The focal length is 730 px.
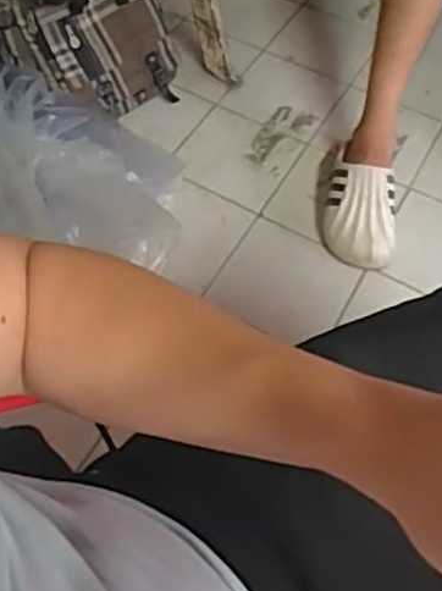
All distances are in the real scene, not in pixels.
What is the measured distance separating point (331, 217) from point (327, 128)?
24.3 cm

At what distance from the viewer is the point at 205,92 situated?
1342mm

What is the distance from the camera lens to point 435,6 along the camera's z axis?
106.5cm

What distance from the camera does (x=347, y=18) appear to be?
4.885 ft

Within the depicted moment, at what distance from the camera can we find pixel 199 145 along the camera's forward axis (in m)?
1.259

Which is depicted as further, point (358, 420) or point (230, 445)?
point (230, 445)

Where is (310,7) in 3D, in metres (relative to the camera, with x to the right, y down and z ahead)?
(0.195, -0.619, 1.498)

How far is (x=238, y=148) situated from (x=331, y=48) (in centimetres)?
34.1

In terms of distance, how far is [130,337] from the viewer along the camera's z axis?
34.2 cm

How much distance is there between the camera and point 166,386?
333 mm

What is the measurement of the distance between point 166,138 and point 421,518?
3.433ft

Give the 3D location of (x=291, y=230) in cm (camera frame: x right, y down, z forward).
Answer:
(11.6, -11.3, 121.7)

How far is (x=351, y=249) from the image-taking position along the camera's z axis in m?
1.158

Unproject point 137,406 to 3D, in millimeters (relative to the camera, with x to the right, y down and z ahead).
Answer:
(-39, 49, 350)

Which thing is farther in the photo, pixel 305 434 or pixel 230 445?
pixel 230 445

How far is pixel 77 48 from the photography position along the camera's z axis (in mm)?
1161

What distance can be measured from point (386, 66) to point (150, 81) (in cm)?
42.0

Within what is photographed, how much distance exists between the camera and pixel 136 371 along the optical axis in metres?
0.340

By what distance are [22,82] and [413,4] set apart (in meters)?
0.605

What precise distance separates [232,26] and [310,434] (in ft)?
4.275
